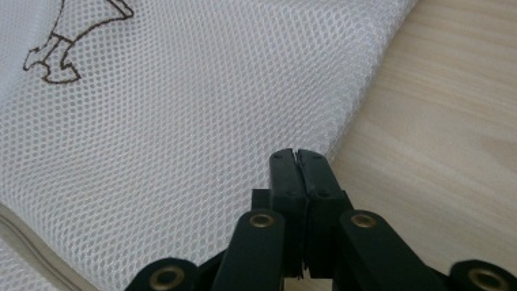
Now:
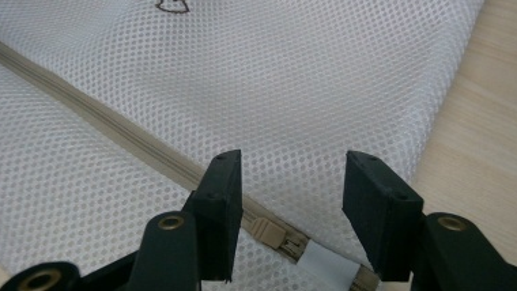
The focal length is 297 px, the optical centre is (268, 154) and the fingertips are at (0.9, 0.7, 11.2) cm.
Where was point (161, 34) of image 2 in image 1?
[50, 112]
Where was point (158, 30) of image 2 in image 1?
[46, 108]
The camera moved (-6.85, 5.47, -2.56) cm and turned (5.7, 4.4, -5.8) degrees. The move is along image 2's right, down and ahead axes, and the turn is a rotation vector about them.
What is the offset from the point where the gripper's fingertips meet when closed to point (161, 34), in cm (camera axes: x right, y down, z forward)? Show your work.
Match in image 1: (50, 112)
Lens distortion: small
With the camera's turn undone = (50, 112) rotated by (-5.7, -4.4, 5.8) degrees = (20, 116)
Disparity in x = 20 - 161 = -141 px
Pixels from centre = 20 - 268 = -248 px
Depth = (focal length * move right - pixels from centre * move ahead) / disparity = (297 * (-6.85) - (-248) * (-2.56)) / (-141) = (-2034.45 - 634.88) / (-141) = -2669.33 / (-141) = 18.9 cm
Right of the camera = (x - centre x) * depth / focal length = (161 - 268) * 18.9 / 297 = -6.8 cm
Down from the camera = (y - centre y) * depth / focal length = (34 - 154) * 18.9 / 297 = -7.6 cm
From the fingertips = (right, down, depth) - fingertips = (-6.8, -7.6, 18.9) - (0.9, 0.7, 11.2) = (-7.7, -8.3, 7.7) cm
Between the fingers? no
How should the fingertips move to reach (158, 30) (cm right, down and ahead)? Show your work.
Match in image 1: (46, 108)
Lens distortion: small
With the camera's turn undone = (46, 108) rotated by (-5.7, -4.4, 5.8) degrees = (17, 112)
Disparity in x = 17 - 158 = -141 px
Pixels from centre = 17 - 268 = -251 px
Depth = (focal length * move right - pixels from centre * move ahead) / disparity = (297 * (-6.85) - (-251) * (-2.56)) / (-141) = (-2034.45 - 642.56) / (-141) = -2677.01 / (-141) = 19.0 cm
Right of the camera = (x - centre x) * depth / focal length = (158 - 268) * 19.0 / 297 = -7.0 cm
Down from the camera = (y - centre y) * depth / focal length = (30 - 154) * 19.0 / 297 = -7.9 cm
From the fingertips = (right, down, depth) - fingertips = (-7.0, -7.9, 19.0) - (0.9, 0.7, 11.2) = (-7.9, -8.6, 7.8) cm
Between the fingers? no
